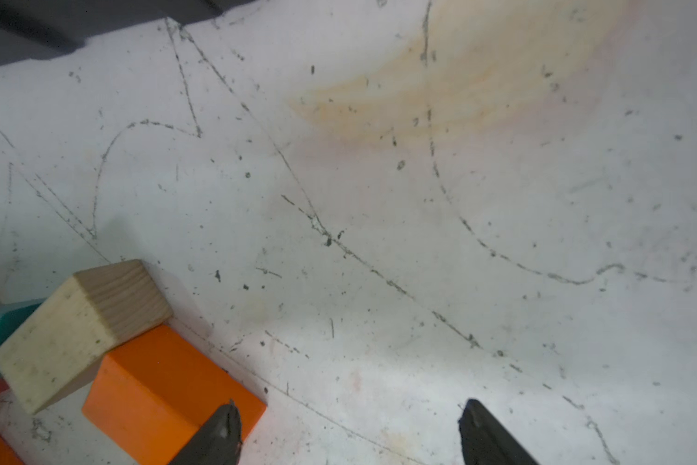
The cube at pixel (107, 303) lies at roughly 119 millimetres from the camera.
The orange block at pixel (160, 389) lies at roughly 117 millimetres from the camera.
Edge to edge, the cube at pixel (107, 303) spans 29 millimetres.
